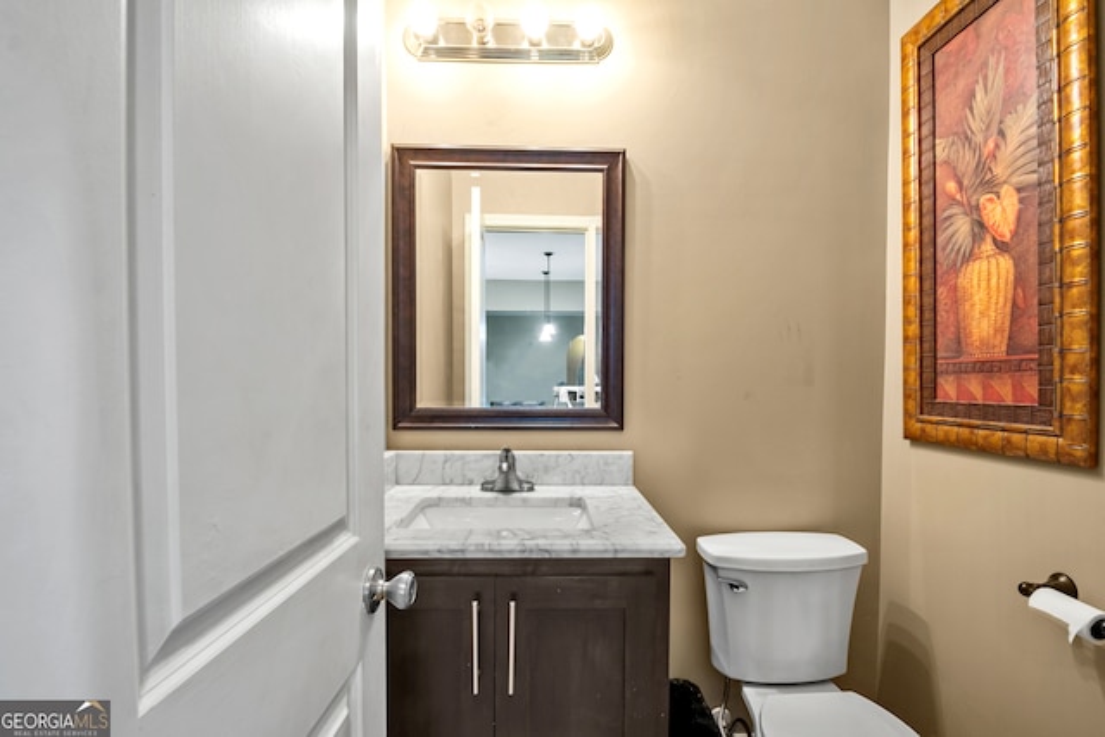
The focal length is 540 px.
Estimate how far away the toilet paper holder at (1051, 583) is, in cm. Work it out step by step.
Edge pixels: (1016, 585), (1077, 587)
Physical span ≈ 12.6 cm
Span in pixels = √((1077 − 1016)² + (587 − 585)²) = 61 px
Depth = focal length × physical span ÷ span in pixels = 540 × 12.6 ÷ 61 = 111.5 cm
